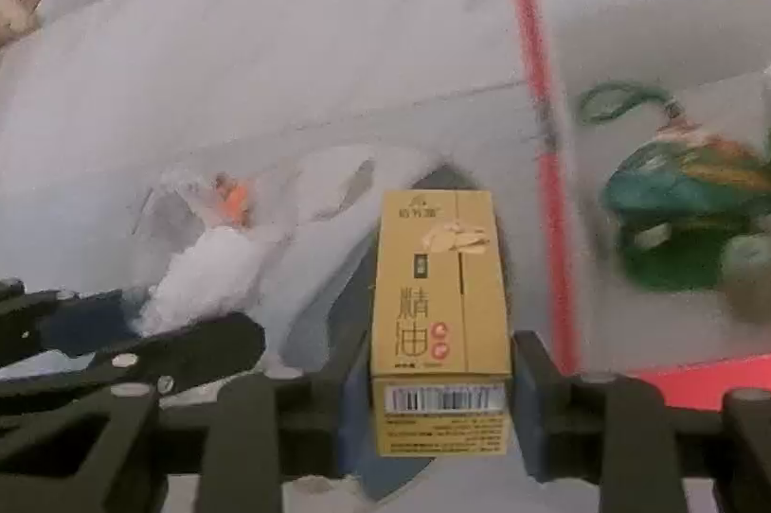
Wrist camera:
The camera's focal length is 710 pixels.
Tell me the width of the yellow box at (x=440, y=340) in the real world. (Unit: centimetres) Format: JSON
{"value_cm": 2.6}

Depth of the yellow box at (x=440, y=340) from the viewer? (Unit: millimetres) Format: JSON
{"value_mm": 132}

